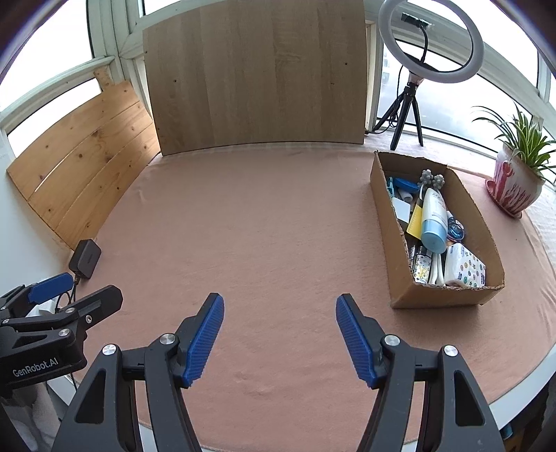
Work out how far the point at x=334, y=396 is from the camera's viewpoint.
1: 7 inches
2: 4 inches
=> 1: 7 inches
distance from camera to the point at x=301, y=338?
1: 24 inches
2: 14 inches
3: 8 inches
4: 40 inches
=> 3: 8 inches
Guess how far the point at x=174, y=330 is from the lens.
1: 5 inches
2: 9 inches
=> 2: 9 inches
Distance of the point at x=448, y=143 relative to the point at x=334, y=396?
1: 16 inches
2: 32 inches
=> 2: 32 inches
